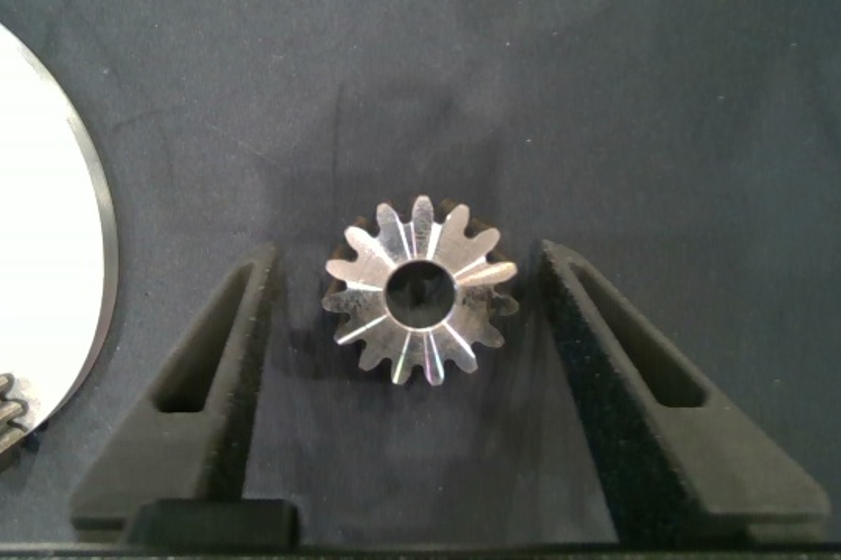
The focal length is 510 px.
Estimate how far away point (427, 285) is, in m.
0.120
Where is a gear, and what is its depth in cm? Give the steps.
Location: (421, 301)
Opposite edges: (364, 343), (486, 229)
Size in the image = sqrt((486 - 364)^2 + (343 - 229)^2) = 167 px
Real size: about 3.6 cm
Depth = focal length * real size / size in the image = 510 * 3.6 / 167 = 11.0 cm
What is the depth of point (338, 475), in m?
0.146
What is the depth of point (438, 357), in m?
0.113
